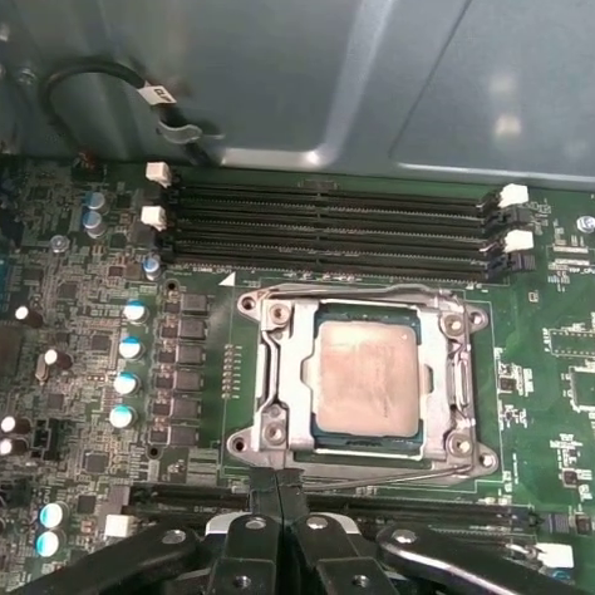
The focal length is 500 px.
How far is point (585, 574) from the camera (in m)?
0.18
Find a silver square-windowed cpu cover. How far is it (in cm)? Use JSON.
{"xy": [301, 369], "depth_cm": 19.2}
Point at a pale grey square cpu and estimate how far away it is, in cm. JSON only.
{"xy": [364, 375], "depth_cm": 18.9}
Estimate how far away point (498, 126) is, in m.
0.19
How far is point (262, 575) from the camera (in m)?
0.09
